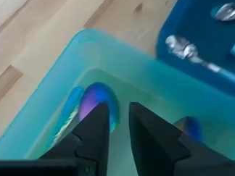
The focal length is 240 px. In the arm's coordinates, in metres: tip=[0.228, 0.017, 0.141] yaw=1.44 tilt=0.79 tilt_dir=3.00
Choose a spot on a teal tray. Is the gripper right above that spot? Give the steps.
Teal tray: pixel (37, 127)
Where the gripper would land: (108, 151)
Offset right in the image ≈ -0.076 m
Offset up in the image ≈ 0.025 m
Image right, in the arm's axes = (cos(yaw), sin(yaw)) = (cos(1.44), sin(1.44)) = (0.130, 0.991)
Image up, in the arm's axes = (-sin(yaw), cos(yaw)) = (-0.991, 0.130)
Move = offset right * image right + offset up * image up = -0.076 * (0.130, 0.991) + 0.025 * (-0.991, 0.130) = (-0.035, -0.072) m
New position = tip + move = (0.228, 0.017) + (-0.035, -0.072) = (0.193, -0.055) m
Length of the move = sqrt((-0.035)^2 + (-0.072)^2) = 0.080 m
Lined up (within 0.02 m)? 0.080 >= 0.02, so no
